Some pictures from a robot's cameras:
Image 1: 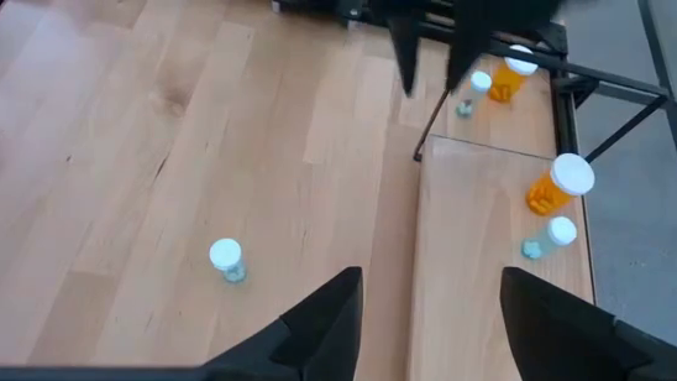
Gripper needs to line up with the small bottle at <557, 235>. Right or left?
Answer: right
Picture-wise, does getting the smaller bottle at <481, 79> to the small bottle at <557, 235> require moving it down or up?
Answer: down
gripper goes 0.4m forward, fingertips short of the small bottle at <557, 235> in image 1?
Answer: no
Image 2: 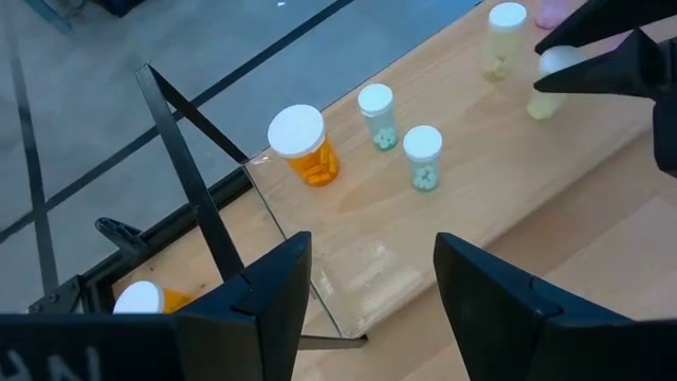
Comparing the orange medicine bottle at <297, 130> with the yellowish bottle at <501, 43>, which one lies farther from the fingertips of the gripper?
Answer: the yellowish bottle
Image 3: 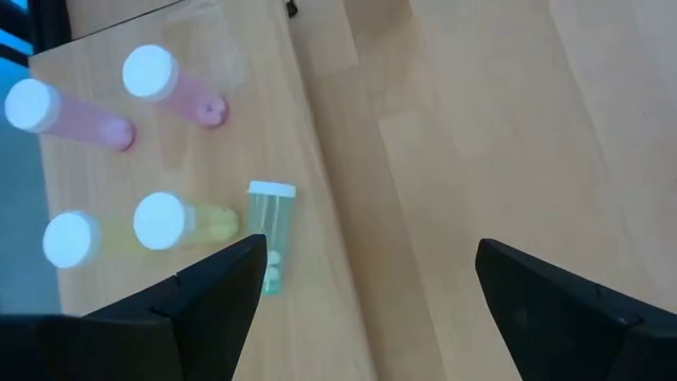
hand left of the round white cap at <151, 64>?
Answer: no
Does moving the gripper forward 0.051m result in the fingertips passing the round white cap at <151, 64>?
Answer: no
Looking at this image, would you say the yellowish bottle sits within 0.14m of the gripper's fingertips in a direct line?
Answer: yes
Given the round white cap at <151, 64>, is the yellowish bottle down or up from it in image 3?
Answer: down
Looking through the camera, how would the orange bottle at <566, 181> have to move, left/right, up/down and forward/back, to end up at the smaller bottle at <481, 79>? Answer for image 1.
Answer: left: 0.06m; up: 0.14m; forward: 0.10m
